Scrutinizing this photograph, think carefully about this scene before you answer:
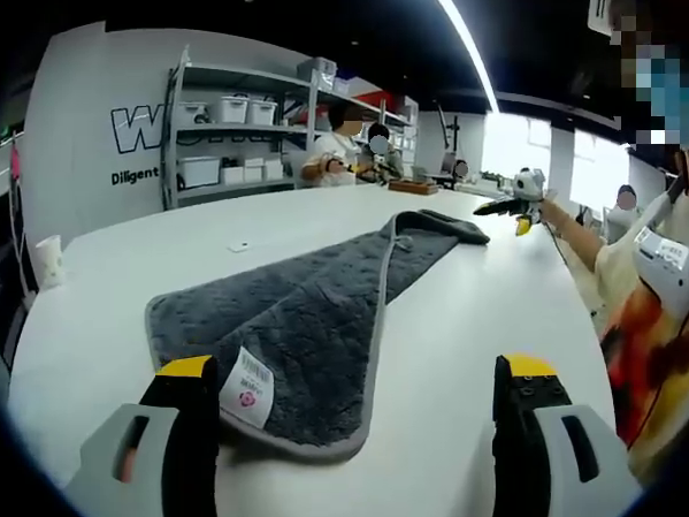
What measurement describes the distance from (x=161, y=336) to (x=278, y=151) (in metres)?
3.15

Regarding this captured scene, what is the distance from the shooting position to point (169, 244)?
0.42 metres

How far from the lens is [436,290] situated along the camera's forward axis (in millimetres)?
308

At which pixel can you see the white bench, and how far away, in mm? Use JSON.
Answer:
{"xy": [464, 311], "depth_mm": 261}

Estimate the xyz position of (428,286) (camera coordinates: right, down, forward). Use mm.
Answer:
(115, 38, 320)

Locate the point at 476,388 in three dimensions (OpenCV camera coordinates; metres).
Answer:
(0.106, 0.106, 0.156)

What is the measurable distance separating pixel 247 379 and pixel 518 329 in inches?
10.76

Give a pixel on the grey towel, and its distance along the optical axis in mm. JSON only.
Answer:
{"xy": [314, 322], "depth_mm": 211}

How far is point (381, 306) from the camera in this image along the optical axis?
0.26m

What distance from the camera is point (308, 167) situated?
1559 mm

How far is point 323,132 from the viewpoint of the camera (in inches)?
106.87

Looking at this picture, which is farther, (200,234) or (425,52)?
(425,52)

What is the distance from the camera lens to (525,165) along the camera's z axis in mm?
4059

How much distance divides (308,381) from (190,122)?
7.248 feet

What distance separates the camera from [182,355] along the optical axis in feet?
0.54

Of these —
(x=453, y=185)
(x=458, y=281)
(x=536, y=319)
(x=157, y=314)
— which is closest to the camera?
(x=157, y=314)

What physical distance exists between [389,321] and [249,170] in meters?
2.51

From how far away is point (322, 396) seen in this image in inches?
5.89

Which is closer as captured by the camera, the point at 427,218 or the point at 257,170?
the point at 427,218
